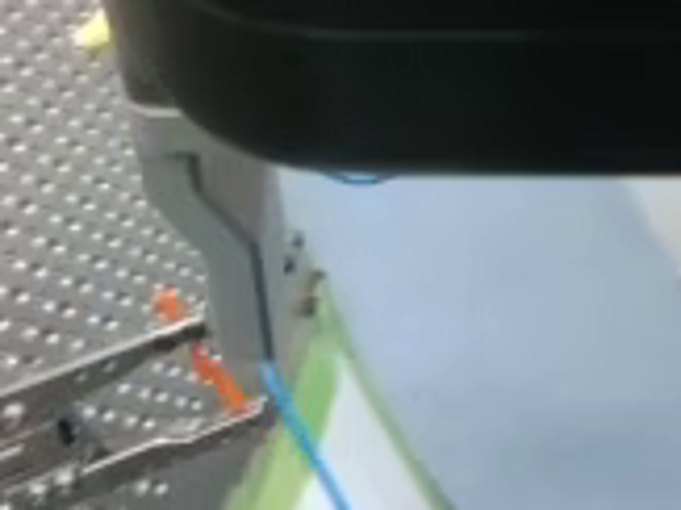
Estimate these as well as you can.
Guess how far the metal clip at (x=68, y=386) is from the lens. Report lengths in inches. Round it.

about 10 inches

Which lies at the greater depth: pixel (x=110, y=198) or pixel (x=106, y=474)?

pixel (x=110, y=198)

How far is pixel (x=582, y=495) from me, looking through this camera? Report lengths in inches. Round it.

about 39 inches

